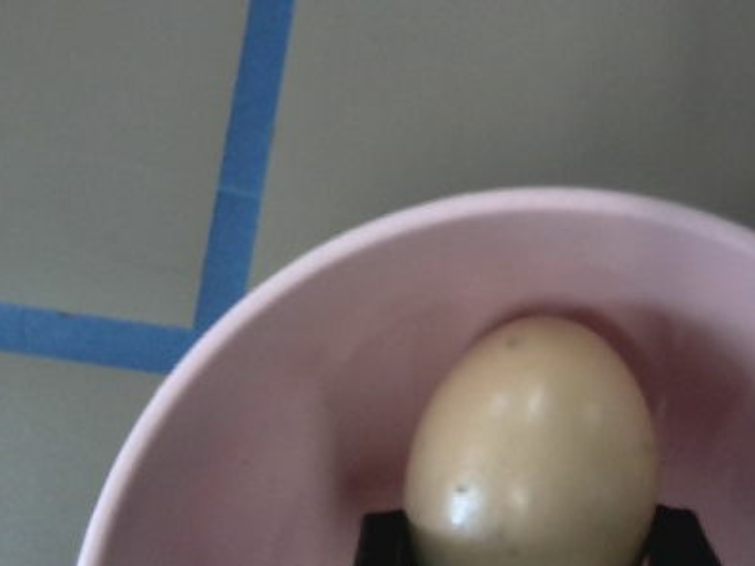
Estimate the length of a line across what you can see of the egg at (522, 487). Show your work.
Actual span ≈ 4.1 cm
Edge pixels: (408, 462), (653, 517)
Apparent span = √((653 - 408)² + (517 - 462)²) = 251 px
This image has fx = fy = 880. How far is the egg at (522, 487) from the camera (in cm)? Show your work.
Depth = focal length × actual span / apparent span = 880 × 4.1 / 251 = 14.4 cm
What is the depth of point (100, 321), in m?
0.19
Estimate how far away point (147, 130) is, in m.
0.19
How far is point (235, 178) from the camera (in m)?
0.19
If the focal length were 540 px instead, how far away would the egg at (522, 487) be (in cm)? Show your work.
Depth = focal length × actual span / apparent span = 540 × 4.1 / 251 = 8.8 cm
